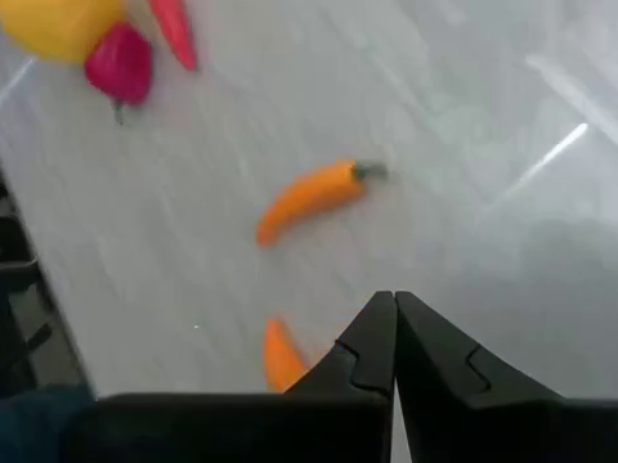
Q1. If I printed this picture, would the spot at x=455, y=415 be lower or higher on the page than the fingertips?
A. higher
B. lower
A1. B

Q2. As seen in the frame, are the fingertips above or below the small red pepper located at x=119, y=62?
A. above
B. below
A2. B

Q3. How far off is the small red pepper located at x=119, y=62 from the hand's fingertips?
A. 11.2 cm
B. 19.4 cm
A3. B

